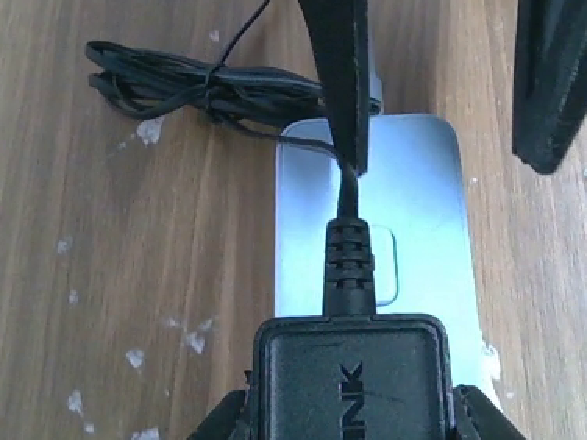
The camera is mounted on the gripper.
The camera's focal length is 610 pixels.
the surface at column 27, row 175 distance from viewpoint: 7.3 in.
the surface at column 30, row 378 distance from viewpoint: 6.5 in.
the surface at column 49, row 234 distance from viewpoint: 7.0 in.
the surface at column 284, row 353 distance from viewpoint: 3.2 in.
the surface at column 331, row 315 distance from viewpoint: 3.3 in.
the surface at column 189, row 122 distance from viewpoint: 7.3 in.
